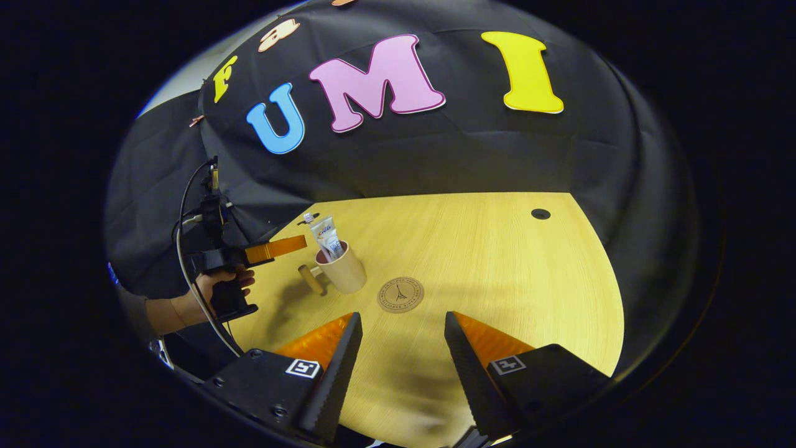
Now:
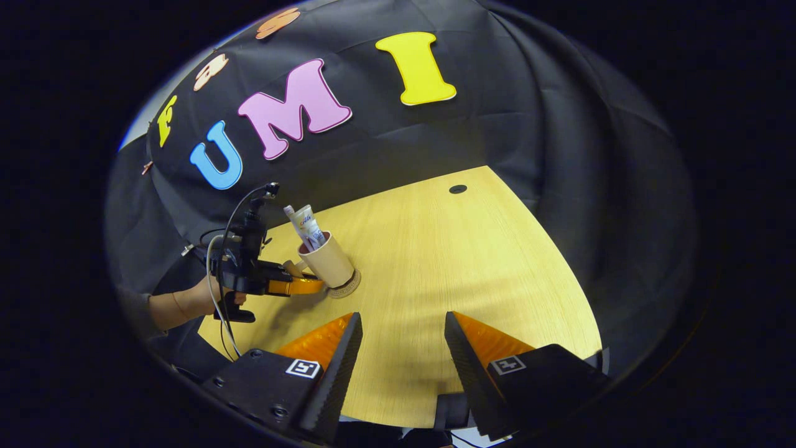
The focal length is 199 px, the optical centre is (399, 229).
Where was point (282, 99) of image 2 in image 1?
[364, 70]
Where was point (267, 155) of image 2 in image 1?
[336, 127]
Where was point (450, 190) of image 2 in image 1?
[532, 213]
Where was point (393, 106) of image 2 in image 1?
[493, 105]
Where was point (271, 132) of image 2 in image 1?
[345, 103]
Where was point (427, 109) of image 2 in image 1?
[528, 118]
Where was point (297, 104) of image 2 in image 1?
[382, 78]
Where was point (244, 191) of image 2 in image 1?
[300, 160]
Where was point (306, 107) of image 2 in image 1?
[392, 84]
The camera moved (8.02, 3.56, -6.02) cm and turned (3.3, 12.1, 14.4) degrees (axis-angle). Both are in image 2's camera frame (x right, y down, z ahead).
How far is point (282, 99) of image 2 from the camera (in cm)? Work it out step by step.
Match in image 1: (364, 70)
Lens distortion: too large to triangulate
Estimated depth ~ 43.6 cm
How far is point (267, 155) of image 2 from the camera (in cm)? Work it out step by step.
Match in image 1: (336, 127)
Lens distortion: too large to triangulate
Estimated depth ~ 59.1 cm
